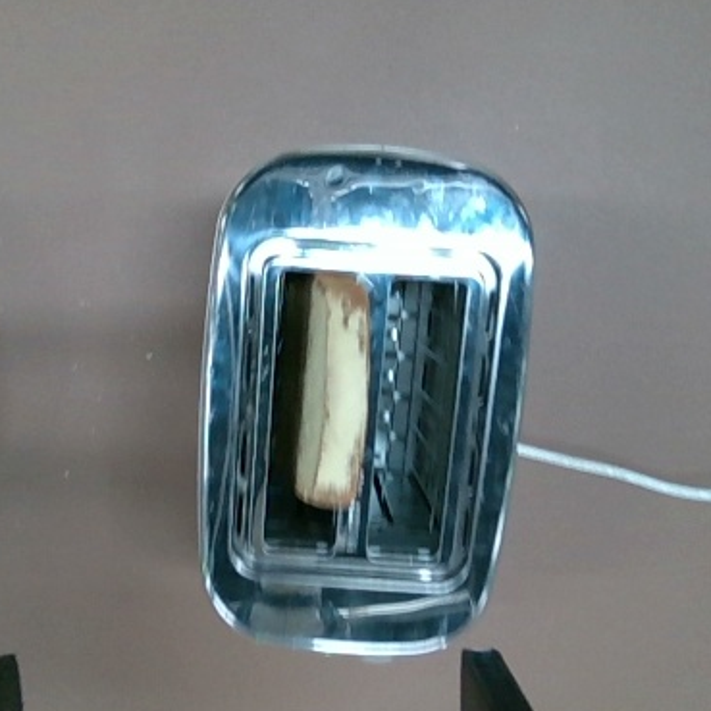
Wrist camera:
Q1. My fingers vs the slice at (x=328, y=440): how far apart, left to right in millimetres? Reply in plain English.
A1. Around 30 millimeters right.

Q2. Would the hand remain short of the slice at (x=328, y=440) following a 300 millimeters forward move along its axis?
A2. no

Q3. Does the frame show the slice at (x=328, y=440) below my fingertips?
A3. No.

